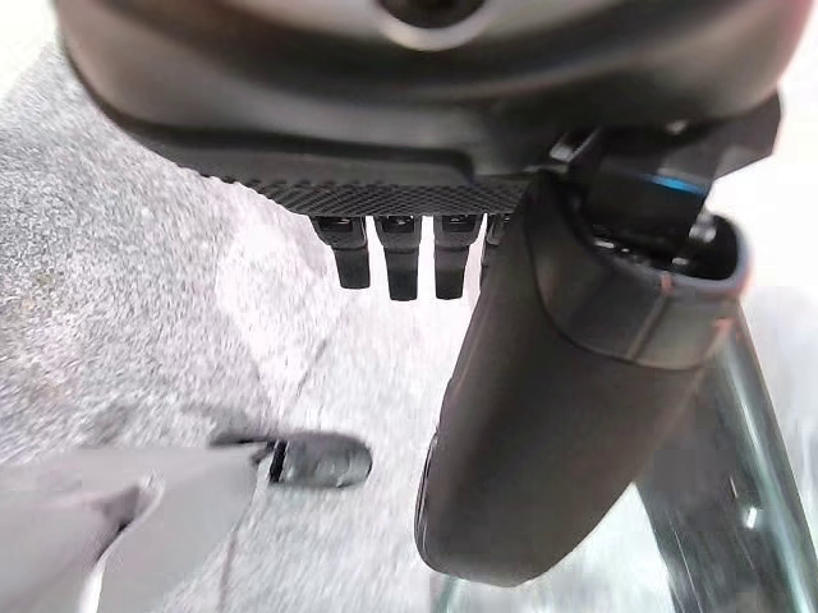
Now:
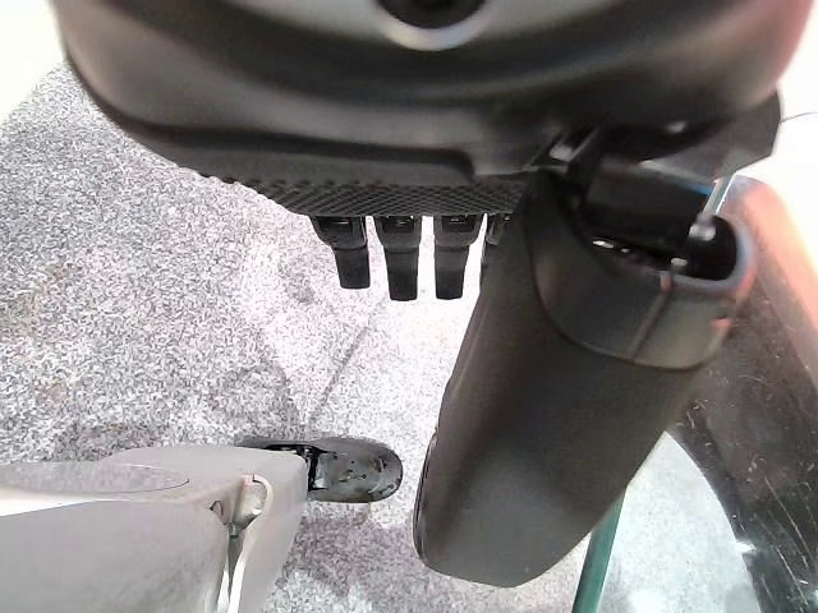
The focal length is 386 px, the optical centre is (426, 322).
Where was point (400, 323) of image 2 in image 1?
[374, 317]
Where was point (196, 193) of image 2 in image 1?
[168, 193]
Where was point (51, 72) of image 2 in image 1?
[20, 76]
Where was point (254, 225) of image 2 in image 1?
[227, 222]
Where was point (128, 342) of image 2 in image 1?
[110, 343]
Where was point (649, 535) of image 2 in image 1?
[621, 522]
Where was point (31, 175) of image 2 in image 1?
[10, 183]
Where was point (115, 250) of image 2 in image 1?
[93, 254]
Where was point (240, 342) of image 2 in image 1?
[215, 340]
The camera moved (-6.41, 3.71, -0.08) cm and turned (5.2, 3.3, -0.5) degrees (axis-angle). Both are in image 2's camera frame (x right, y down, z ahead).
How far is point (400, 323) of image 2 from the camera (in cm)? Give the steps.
Match in image 1: (374, 317)
Lens distortion: small
Corrected for the turn = (374, 317) rotated by (-5.2, -3.3, 0.5) degrees = (351, 352)
Disparity in x = 351 − 400 = -49 px
Pixels from centre = 351 − 426 = -75 px
Depth = (focal length × move right − pixels from centre × move ahead) ÷ disparity = (386 × (-6.41) − (-75) × (-0.08)) ÷ (-49) = (-2474.26 − 6) ÷ (-49) = -2480.26 ÷ (-49) = 50.6 cm
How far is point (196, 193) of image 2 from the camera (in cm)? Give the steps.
Match in image 1: (168, 193)
Lens distortion: small
Corrected for the turn = (168, 193) rotated by (-5.2, -3.3, 0.5) degrees = (143, 224)
Disparity in x = 143 − 196 = -53 px
Pixels from centre = 143 − 426 = -283 px
Depth = (focal length × move right − pixels from centre × move ahead) ÷ disparity = (386 × (-6.41) − (-283) × (-0.08)) ÷ (-53) = (-2474.26 − 22.64) ÷ (-53) = -2496.9 ÷ (-53) = 47.1 cm
